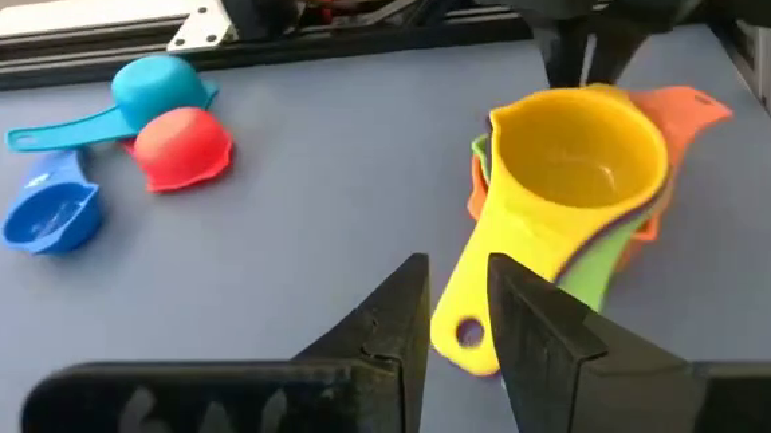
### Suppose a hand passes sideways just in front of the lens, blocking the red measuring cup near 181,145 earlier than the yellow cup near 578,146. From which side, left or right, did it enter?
Left

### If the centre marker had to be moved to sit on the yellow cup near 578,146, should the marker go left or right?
Right

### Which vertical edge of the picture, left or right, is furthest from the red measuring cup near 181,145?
Right

